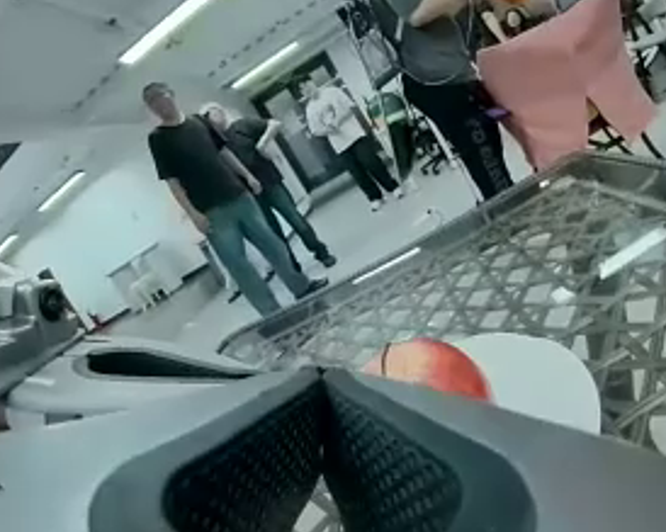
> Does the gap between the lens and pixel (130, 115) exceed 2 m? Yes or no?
Yes.
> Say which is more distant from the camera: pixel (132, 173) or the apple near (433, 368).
I'd go with pixel (132, 173).
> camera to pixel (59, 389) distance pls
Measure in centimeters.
Depth: 12.4 cm.
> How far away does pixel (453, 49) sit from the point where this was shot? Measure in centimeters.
Approximately 119.4 cm.
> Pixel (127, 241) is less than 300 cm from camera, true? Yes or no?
No.
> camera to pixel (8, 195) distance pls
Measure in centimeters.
About 407.2 cm.
